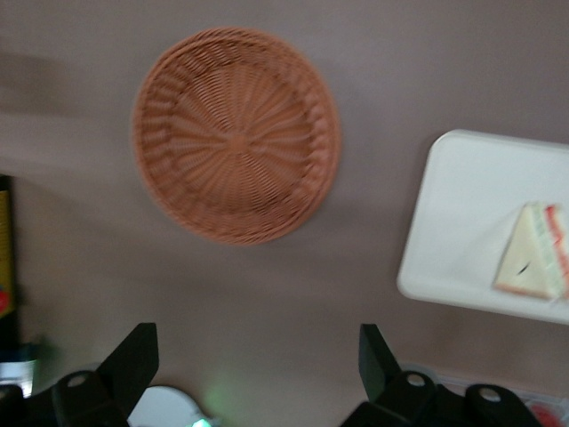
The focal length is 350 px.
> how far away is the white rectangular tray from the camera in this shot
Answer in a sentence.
The white rectangular tray appears at a camera distance of 51.3 cm.
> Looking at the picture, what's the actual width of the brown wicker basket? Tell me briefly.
The brown wicker basket is roughly 28.8 cm across.
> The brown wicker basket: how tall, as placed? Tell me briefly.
The brown wicker basket rises 6.0 cm from the tabletop.
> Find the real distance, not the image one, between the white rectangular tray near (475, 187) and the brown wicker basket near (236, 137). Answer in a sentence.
The direct distance between the white rectangular tray near (475, 187) and the brown wicker basket near (236, 137) works out to 36.3 cm.
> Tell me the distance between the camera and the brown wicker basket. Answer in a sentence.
The camera is separated from the brown wicker basket by 51.2 cm.
